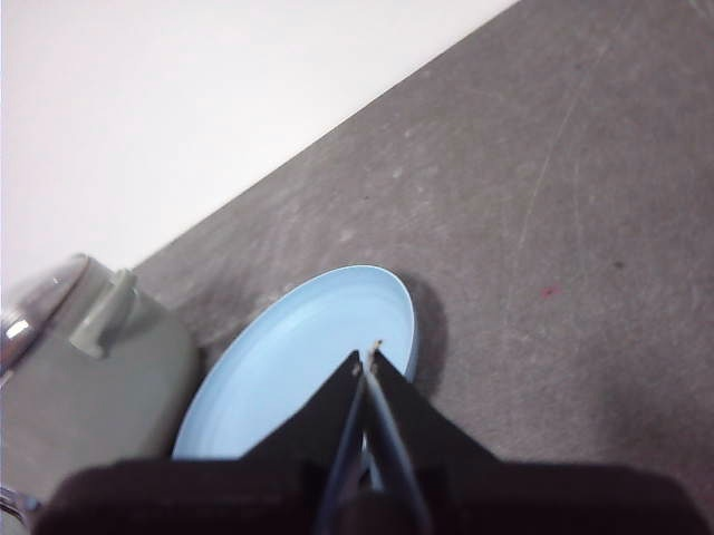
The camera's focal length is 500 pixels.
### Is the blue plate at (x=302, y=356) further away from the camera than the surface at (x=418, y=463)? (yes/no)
yes

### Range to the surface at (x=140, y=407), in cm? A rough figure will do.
37 centimetres.

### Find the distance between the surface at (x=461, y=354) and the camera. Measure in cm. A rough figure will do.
The camera is 29 centimetres from the surface at (x=461, y=354).

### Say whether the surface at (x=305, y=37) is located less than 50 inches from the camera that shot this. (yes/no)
yes

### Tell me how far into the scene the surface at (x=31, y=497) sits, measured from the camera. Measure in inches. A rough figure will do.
Close to 13 inches.

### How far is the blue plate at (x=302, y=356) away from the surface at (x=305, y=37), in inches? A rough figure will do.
The distance is about 20 inches.

